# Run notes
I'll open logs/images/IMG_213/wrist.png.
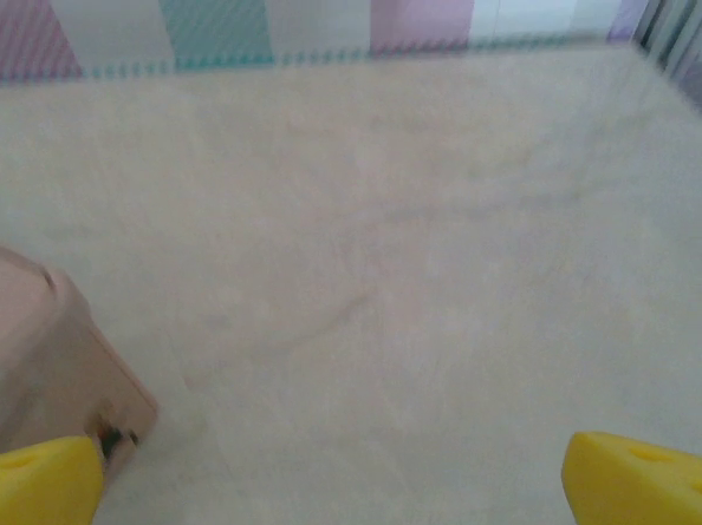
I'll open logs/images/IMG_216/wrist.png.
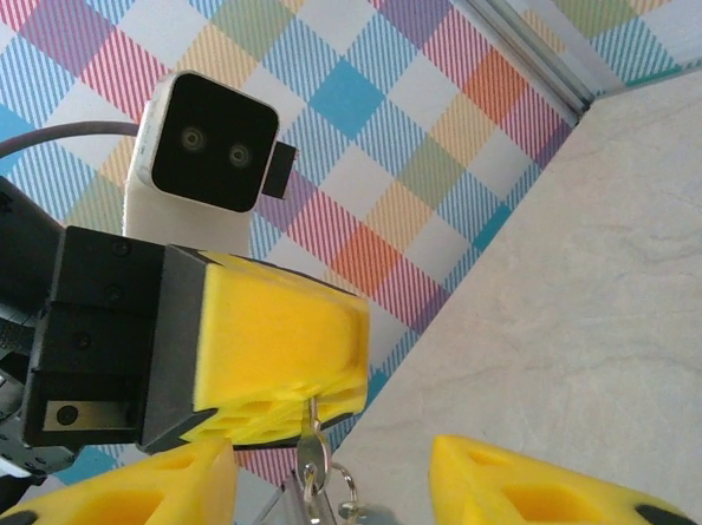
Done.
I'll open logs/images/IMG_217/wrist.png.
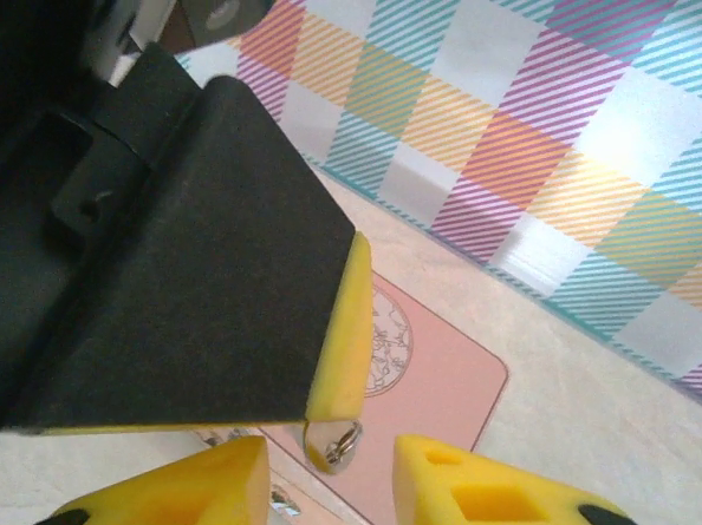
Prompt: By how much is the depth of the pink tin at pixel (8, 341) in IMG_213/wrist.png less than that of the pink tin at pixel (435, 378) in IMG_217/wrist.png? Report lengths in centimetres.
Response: 21.2 centimeters

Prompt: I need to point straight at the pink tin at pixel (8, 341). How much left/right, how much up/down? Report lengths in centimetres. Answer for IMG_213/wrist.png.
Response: left: 8.6 centimeters; up: 0.4 centimeters

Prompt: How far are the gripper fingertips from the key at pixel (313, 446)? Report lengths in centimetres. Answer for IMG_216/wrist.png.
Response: roughly 2.1 centimeters

